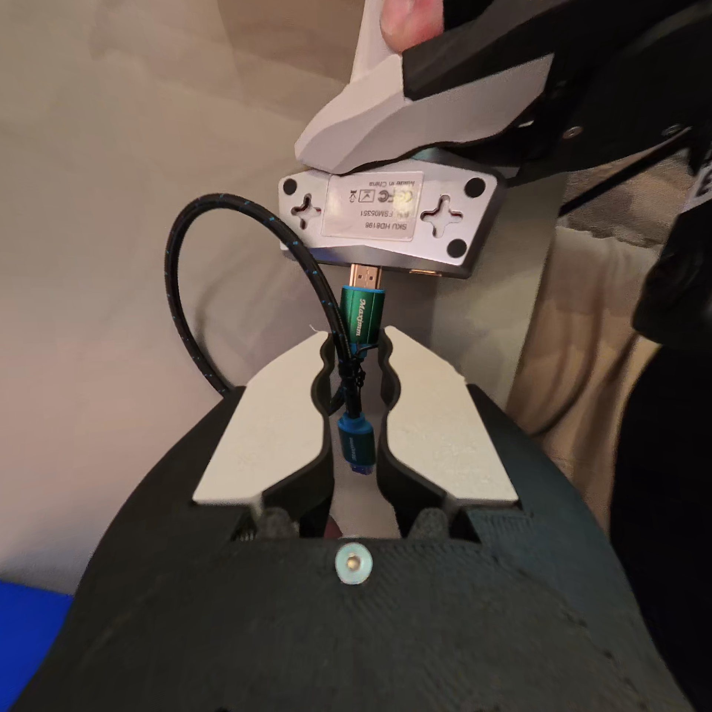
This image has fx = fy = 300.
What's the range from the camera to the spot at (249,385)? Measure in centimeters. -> 9.3 centimeters from the camera.
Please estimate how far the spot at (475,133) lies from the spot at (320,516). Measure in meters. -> That's roughly 0.231 meters.
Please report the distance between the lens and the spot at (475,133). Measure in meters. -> 0.107 meters.
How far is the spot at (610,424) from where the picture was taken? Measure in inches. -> I'd estimate 9.2 inches.
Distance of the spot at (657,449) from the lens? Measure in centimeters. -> Close to 20.9 centimeters.
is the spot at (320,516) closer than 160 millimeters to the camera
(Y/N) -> N.
